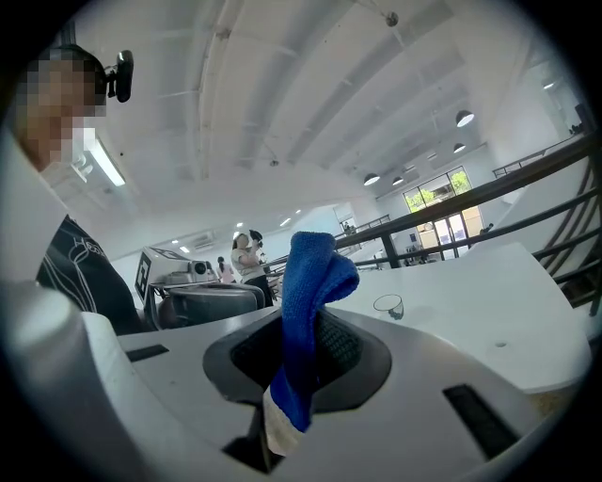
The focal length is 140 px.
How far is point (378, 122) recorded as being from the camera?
3.343 metres

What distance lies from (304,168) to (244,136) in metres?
2.578

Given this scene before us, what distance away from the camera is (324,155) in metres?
4.618

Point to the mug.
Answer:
[388, 305]

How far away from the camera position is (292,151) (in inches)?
153.67

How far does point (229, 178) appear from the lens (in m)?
3.460

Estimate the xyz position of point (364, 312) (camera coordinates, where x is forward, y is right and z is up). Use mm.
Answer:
(511, 260, -307)

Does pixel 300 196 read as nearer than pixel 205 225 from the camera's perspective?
No

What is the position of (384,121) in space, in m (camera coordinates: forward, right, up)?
(3.320, 2.614, 3.618)

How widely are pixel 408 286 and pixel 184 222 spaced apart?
4019 mm

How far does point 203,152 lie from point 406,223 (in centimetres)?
356.7

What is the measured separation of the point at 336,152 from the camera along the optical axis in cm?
458.7

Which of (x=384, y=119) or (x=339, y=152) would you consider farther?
(x=339, y=152)

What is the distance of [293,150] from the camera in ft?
12.793

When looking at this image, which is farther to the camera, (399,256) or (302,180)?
(302,180)

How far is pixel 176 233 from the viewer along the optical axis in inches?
105.84

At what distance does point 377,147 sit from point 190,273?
6.309m

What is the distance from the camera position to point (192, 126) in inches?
67.38

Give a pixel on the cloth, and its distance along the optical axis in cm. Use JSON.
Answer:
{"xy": [311, 282], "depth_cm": 9.1}
